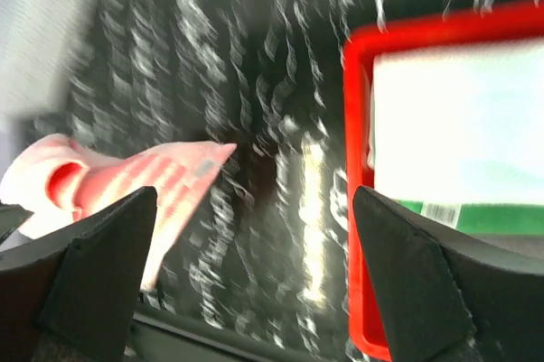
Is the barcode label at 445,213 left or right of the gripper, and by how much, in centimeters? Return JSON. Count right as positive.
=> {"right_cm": 16.6}
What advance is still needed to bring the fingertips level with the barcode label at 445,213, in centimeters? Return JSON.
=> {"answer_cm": 7.4}
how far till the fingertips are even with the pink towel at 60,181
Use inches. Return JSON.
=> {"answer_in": 4.1}
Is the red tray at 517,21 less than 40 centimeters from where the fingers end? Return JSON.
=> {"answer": true}
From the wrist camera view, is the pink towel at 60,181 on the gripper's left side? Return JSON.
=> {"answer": true}
